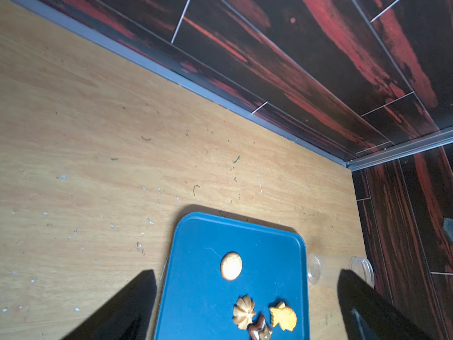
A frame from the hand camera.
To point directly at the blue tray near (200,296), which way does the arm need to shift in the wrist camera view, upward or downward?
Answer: down
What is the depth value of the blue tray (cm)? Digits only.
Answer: 28.5
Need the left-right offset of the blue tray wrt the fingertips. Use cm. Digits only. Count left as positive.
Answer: 6.5
